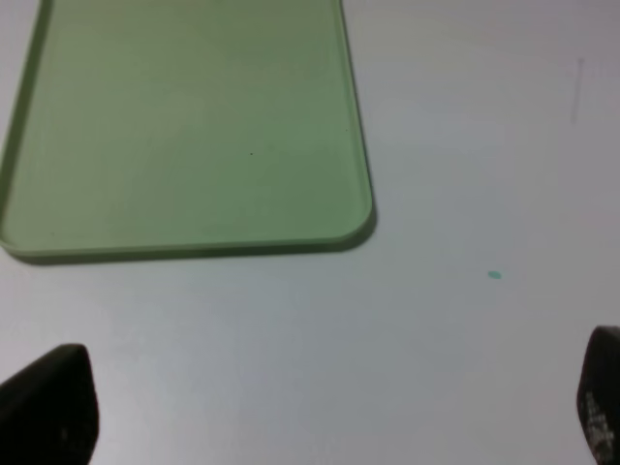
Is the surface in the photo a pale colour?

Yes, the surface is a pale whitish grey.

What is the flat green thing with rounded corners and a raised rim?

It looks like a shallow green tray.

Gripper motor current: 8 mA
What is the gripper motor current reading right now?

The gripper motor current is 8 mA.

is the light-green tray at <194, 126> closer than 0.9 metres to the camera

Yep

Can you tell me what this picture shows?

A shallow green tray sits on a pale surface, with a small teal mark to its right and dark gripper fingers at the lower corners.

